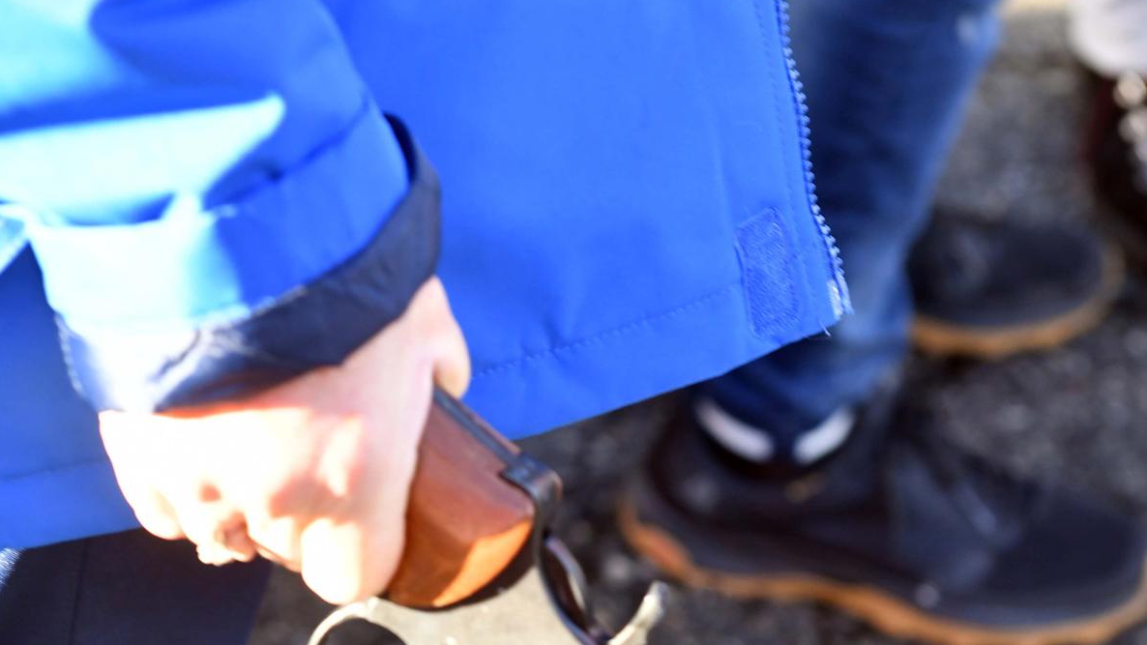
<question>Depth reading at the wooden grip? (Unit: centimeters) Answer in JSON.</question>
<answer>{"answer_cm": 69.0}</answer>
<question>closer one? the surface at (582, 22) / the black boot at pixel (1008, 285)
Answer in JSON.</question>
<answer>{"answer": "surface at (582, 22)"}</answer>
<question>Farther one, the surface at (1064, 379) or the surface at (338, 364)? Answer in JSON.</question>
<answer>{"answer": "surface at (1064, 379)"}</answer>
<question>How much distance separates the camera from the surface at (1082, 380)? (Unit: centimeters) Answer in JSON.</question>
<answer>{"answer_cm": 143.5}</answer>
